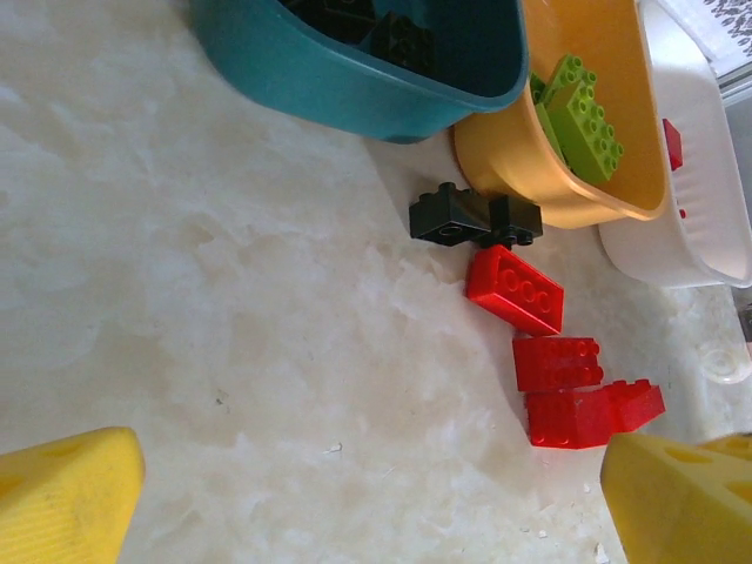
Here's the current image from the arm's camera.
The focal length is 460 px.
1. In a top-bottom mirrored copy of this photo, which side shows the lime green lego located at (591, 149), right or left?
right
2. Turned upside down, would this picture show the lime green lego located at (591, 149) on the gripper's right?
no
